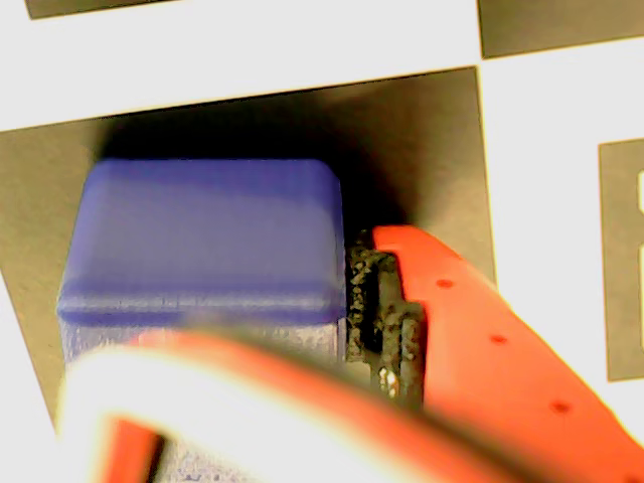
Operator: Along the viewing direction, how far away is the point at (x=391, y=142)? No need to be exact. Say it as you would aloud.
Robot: Sixty-eight millimetres
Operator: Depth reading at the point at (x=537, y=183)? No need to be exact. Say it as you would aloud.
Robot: Seventy-one millimetres
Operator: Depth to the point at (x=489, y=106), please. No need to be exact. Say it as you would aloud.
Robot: Sixty-seven millimetres
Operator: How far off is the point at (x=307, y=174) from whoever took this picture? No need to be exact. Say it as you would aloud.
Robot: Sixty-four millimetres
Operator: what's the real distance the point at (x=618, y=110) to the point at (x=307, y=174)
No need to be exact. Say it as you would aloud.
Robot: Thirty-three millimetres
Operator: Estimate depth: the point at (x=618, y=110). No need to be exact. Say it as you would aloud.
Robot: Sixty-eight millimetres
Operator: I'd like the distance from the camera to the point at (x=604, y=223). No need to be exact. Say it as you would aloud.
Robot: Seventy-three millimetres
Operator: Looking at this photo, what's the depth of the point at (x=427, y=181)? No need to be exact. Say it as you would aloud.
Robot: Seventy millimetres
